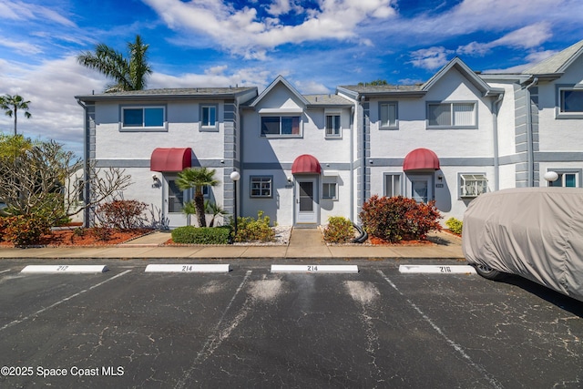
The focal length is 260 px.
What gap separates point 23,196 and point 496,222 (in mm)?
17076

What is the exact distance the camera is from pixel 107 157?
13.2 metres

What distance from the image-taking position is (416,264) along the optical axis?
7.71 m

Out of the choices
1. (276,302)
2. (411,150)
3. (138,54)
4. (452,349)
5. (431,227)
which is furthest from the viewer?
(138,54)

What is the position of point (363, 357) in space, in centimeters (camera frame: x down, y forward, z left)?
(215, 345, -96)

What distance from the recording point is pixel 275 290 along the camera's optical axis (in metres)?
5.82

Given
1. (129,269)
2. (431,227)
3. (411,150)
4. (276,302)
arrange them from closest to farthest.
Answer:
(276,302)
(129,269)
(431,227)
(411,150)

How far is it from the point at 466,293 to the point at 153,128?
1417cm

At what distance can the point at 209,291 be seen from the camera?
5.79 metres

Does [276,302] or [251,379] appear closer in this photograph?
[251,379]

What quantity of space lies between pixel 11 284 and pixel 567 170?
1992cm

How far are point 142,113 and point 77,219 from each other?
33.7ft

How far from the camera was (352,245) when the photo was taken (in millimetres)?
9781

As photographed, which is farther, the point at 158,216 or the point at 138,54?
the point at 138,54

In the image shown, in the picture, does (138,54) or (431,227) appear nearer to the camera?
(431,227)

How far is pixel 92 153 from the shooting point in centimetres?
1313

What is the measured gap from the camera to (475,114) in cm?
1301

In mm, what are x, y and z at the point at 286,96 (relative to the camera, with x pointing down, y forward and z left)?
(-5322, 14148, 271)

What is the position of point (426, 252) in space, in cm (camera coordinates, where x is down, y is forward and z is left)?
(195, 877, -453)

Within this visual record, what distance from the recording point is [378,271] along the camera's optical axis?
7062 mm

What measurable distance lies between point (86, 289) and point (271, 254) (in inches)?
191

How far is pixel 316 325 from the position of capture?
4270 mm

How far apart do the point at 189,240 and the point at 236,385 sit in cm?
786
